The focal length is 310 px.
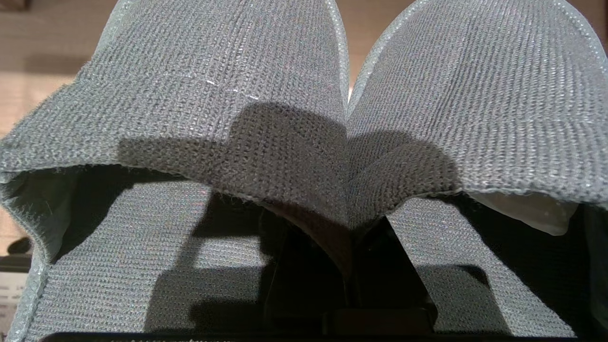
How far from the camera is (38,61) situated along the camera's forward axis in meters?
0.603

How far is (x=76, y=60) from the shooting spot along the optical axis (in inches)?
23.72

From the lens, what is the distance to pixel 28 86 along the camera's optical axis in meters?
0.600

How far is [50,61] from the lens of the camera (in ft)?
1.978

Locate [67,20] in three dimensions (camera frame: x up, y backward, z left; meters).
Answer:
(0.301, -0.608, 0.477)

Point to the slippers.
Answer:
(304, 123)

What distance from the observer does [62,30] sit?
1.991ft

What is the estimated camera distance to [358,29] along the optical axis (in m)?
0.597

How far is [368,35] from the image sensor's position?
0.594 m

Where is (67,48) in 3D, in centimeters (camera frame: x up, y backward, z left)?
(24.4, -60.4, 47.4)

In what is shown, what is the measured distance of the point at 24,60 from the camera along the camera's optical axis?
0.603m
